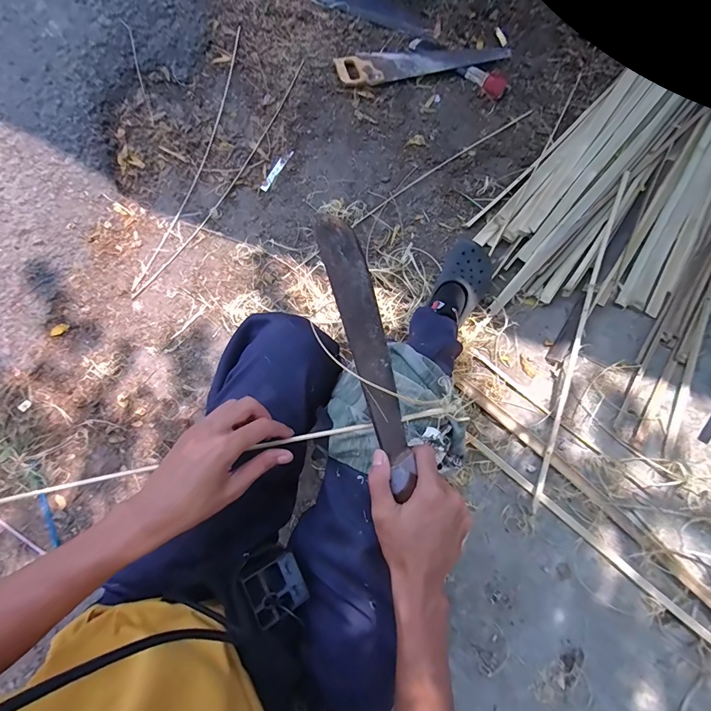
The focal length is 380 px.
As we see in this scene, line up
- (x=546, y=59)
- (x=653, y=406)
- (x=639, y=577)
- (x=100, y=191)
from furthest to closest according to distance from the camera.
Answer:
(x=546, y=59)
(x=100, y=191)
(x=653, y=406)
(x=639, y=577)

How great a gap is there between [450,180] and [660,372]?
0.739 metres

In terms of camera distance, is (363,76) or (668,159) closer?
(668,159)

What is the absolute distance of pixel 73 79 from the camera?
107.3 cm

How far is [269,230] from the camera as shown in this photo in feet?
3.414

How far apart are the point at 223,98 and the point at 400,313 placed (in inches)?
34.32

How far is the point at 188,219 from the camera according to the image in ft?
3.441

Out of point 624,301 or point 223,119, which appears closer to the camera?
point 624,301

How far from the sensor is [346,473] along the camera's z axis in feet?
1.418

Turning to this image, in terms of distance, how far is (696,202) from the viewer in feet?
3.427

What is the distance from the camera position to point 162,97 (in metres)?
1.141

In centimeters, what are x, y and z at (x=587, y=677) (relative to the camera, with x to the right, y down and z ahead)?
(45.5, 63.3, 74.5)

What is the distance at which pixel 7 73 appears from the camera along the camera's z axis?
106.5 centimetres

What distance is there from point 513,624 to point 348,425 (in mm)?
674

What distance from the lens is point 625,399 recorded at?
2.954 feet

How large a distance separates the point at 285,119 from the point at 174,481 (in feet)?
3.763

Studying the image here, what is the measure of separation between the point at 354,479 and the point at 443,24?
4.675ft

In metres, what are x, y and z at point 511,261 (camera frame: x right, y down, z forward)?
(0.420, -0.252, 1.018)

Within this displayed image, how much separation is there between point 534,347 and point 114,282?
3.588 ft

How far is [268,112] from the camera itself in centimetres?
114.9

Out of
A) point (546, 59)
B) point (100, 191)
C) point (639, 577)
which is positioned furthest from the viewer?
point (546, 59)

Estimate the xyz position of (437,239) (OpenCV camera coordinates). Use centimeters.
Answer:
(22.5, -31.9, 104.5)
